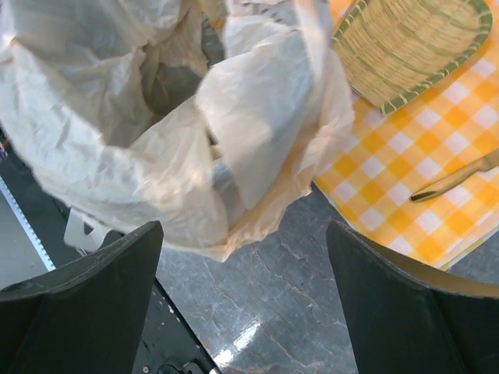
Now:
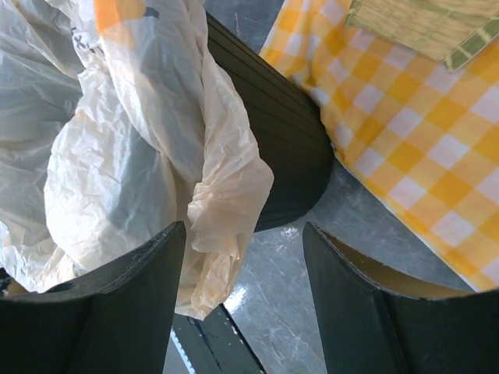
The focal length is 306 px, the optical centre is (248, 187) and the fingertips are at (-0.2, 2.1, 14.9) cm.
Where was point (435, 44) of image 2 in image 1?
[375, 95]
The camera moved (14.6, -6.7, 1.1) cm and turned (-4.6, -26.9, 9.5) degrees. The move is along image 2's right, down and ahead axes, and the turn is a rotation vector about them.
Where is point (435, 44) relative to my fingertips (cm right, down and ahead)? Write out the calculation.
Match in image 1: (375, 95)
Lens distortion: small
Without the rotation = (375, 95) rotated by (4.6, 26.9, -9.5) degrees = (584, -22)
Parallax in x = 584 - 435 = 149 px
Pixels from centre = 584 - 248 = 336 px
Depth = (focal length * move right - pixels from centre * move ahead) / parallax = (306 * 14.6 - 336 * 1.1) / 149 = (4467.6 - 369.6) / 149 = 4098 / 149 = 27.5 cm
Right of the camera ≈ 17.1 cm
Down from the camera ≈ -13.1 cm
From the fingertips = (right, down, depth) - fingertips = (17.1, -13.1, 27.5) - (-0.2, 2.1, 14.9) = (17.3, -15.2, 12.6) cm
Between the fingers? no
